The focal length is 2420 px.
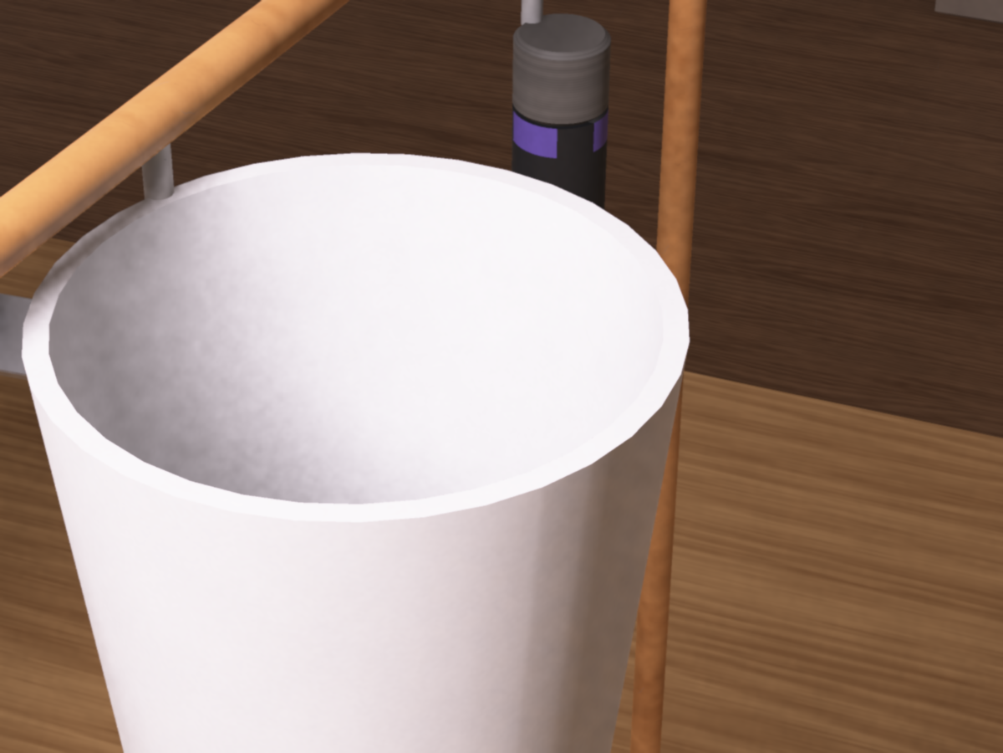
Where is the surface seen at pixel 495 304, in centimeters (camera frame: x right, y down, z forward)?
(-0.1, -1.0, 32.0)

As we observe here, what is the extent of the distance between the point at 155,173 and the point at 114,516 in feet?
0.185

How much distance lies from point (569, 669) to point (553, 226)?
0.060m

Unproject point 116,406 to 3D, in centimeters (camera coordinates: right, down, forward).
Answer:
(-4.9, 0.4, 30.7)

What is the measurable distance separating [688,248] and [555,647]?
0.232m

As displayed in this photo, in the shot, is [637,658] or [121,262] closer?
[121,262]

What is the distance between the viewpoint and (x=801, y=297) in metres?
2.448

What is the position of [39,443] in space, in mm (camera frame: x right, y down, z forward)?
(-199, 29, 1039)

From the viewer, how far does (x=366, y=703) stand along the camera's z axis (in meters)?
0.272

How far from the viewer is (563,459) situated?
263mm

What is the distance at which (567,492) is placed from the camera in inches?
10.33

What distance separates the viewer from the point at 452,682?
0.273 m

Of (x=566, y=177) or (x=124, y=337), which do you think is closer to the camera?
(x=124, y=337)

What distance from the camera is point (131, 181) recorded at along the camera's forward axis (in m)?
2.630

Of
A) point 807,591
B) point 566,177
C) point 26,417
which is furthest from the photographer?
point 26,417

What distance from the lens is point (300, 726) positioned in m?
0.275

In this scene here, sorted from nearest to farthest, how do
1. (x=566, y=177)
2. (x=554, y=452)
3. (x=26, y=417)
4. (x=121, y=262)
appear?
(x=121, y=262)
(x=554, y=452)
(x=566, y=177)
(x=26, y=417)

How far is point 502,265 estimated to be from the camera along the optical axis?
12.49 inches

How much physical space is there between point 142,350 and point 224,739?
0.183ft

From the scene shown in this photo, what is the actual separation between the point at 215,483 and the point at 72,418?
2.43 inches

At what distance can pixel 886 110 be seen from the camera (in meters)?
2.777

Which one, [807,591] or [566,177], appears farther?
[807,591]

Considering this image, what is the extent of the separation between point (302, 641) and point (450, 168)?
0.076m
